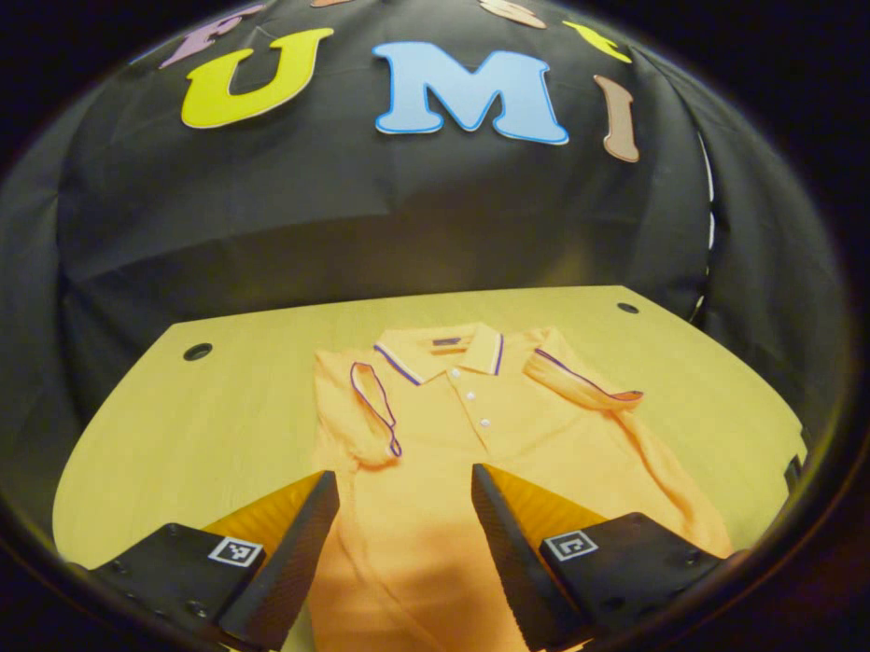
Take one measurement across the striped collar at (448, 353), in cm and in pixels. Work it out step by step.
True span ≈ 15.8 cm
Edges: (387, 359), (503, 349)
Apparent span = √((503 - 387)² + (359 - 349)²) = 116 px
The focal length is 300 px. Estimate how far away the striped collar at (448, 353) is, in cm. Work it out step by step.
Distance = focal length × true span / apparent span = 300 × 15.8 / 116 = 40.9 cm
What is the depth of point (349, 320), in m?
0.51
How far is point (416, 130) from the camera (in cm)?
41.6
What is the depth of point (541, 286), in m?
0.62
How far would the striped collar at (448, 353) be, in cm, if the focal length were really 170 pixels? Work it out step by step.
Distance = focal length × true span / apparent span = 170 × 15.8 / 116 = 23.2 cm
